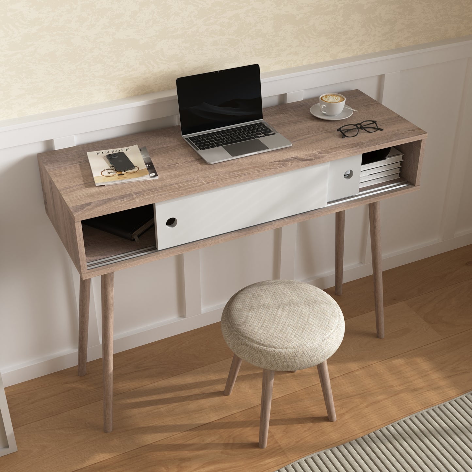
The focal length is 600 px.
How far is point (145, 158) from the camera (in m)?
1.587
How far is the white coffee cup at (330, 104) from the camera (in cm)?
180.5
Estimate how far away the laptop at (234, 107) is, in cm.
171.3
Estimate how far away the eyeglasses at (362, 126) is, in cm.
174.7
